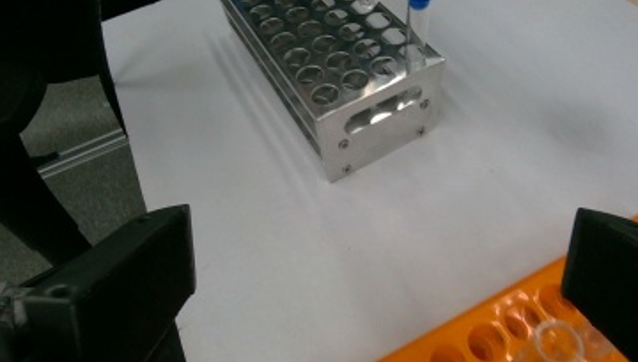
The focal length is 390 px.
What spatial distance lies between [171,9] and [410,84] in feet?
1.156

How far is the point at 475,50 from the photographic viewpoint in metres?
0.369

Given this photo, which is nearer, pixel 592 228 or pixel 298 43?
pixel 592 228

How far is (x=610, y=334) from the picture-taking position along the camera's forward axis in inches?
2.95

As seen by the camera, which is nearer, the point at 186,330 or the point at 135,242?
the point at 135,242

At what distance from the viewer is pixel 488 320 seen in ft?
0.629

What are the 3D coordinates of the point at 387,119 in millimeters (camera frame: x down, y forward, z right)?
(-45, 284, 51)

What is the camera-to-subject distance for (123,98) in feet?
1.324

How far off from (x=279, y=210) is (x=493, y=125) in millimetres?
191

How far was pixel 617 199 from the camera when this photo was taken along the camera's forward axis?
0.867 feet

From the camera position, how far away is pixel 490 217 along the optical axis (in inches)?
10.75

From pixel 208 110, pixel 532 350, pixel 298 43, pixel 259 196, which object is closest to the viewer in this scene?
pixel 532 350

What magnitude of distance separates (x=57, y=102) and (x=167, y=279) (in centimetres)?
171.8

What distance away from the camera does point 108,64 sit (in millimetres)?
437

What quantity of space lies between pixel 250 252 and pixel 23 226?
383 mm

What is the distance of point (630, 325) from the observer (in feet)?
0.231

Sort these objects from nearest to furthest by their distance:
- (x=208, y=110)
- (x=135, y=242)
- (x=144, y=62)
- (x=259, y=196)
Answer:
(x=135, y=242) → (x=259, y=196) → (x=208, y=110) → (x=144, y=62)

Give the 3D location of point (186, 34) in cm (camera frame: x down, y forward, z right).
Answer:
(-16.7, 44.9, -15.0)

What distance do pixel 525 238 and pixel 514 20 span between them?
24.5cm

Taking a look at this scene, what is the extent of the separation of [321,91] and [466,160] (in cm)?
13.0

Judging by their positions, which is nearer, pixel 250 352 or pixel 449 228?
pixel 250 352

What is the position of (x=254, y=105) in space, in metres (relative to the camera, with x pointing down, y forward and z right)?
(-0.072, 0.372, -0.061)

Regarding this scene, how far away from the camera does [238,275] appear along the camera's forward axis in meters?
0.280
